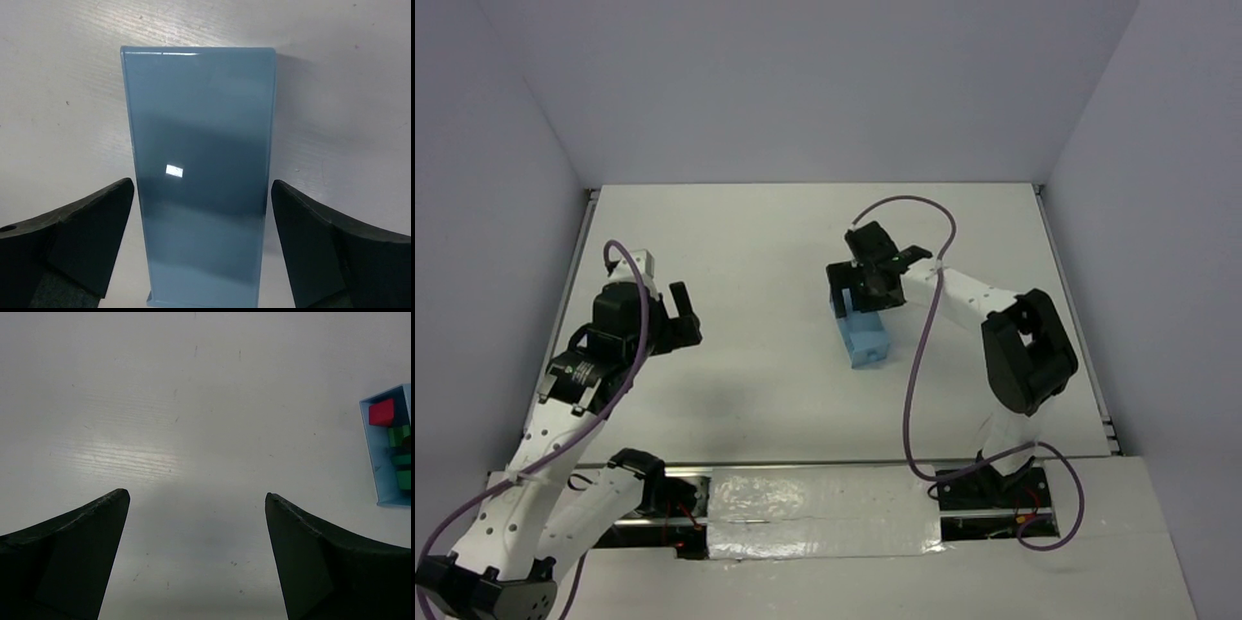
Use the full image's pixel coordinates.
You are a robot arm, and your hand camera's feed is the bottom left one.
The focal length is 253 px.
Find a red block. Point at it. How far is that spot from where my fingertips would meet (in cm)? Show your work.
Where the fingertips would meet: at (195, 496), depth ≈ 14.9 cm
Red block: at (381, 412), depth ≈ 36.9 cm
Ahead = object depth − fingertip depth = 36.9 − 14.9 = 22.0 cm
Right of the fingertips ≈ 26.7 cm
Down from the fingertips ≈ -9.9 cm
Total distance = √(ahead² + right² + down²) = √(22.0² + 26.7² + (-9.9)²) = 36.0 cm
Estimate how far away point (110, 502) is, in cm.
12.5
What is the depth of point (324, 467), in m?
0.376
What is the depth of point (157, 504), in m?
0.333
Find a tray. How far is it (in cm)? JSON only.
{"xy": [384, 499], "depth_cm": 39.0}
